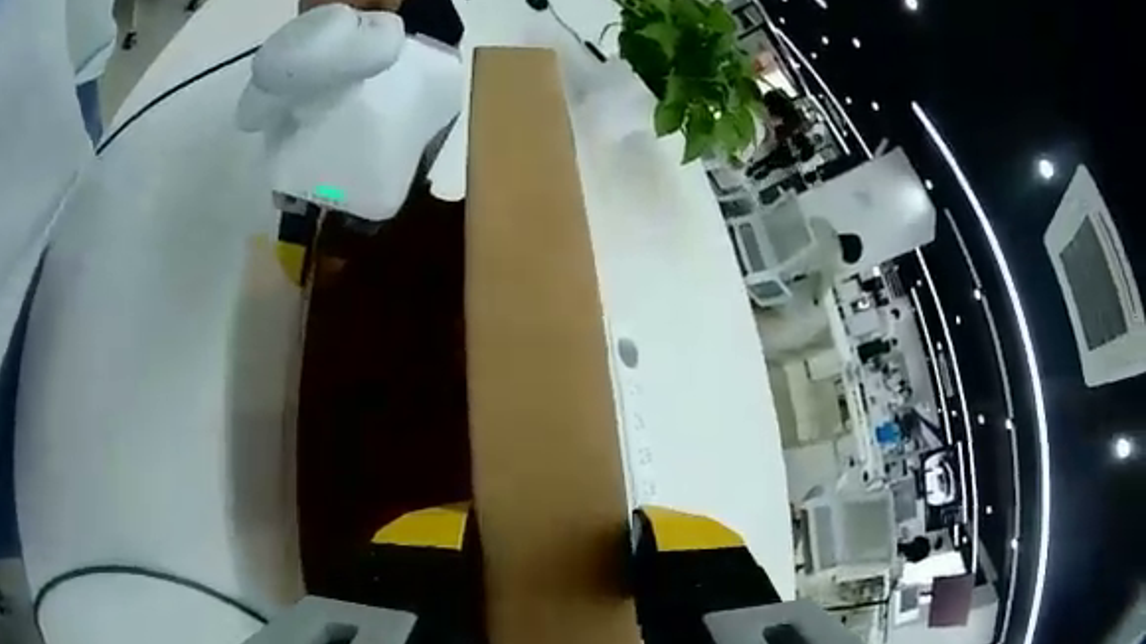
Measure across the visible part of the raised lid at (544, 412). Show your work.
Real span ≈ 3.9 cm
Edge pixels: (469, 420), (615, 406)
Span in the image = √((615 - 469)² + (420 - 406)²) = 147 px
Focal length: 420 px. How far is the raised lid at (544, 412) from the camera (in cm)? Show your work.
Depth = focal length × real span / span in the image = 420 × 3.9 / 147 = 11.1 cm
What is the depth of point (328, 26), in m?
0.091
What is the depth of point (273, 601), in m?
0.175
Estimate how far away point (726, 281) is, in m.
0.886
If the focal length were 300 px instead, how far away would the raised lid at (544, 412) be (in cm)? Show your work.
Depth = focal length × real span / span in the image = 300 × 3.9 / 147 = 8.0 cm
